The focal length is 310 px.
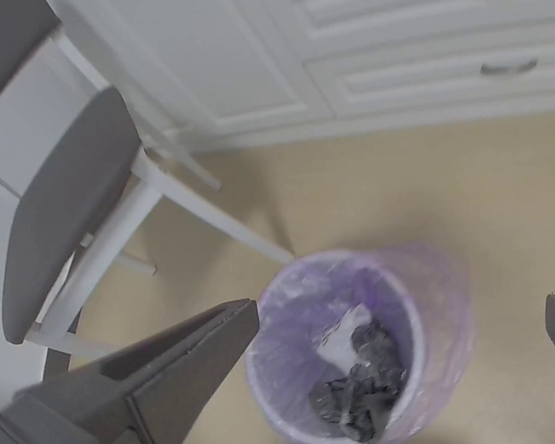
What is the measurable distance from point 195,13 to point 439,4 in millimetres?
453

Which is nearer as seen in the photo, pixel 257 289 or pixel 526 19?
pixel 526 19

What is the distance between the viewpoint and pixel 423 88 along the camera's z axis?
541mm

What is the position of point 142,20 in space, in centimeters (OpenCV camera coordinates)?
(-31.5, -39.3, 59.0)

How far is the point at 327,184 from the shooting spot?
759mm

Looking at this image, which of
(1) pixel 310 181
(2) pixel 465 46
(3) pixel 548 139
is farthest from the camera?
(1) pixel 310 181

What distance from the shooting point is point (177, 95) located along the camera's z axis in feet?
2.653

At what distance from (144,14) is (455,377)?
814mm

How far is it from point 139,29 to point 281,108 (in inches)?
14.73

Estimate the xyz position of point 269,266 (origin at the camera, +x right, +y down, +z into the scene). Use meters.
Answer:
(-0.021, 0.102, 0.767)

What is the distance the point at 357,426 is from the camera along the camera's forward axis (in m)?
0.306

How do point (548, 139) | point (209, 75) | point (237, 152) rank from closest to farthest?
point (548, 139), point (209, 75), point (237, 152)

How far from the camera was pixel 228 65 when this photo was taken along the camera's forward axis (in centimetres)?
64.9

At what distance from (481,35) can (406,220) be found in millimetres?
388

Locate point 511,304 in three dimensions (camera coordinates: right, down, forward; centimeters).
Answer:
(37.7, 16.2, 43.6)

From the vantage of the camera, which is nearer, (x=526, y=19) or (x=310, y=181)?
(x=526, y=19)

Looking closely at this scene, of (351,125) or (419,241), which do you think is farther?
(351,125)

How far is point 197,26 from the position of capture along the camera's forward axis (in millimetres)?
566

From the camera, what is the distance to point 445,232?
1.801 feet

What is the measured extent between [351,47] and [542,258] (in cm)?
52.3

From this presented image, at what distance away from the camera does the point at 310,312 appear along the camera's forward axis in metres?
0.441

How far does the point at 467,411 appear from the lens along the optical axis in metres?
0.427

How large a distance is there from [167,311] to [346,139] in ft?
2.217
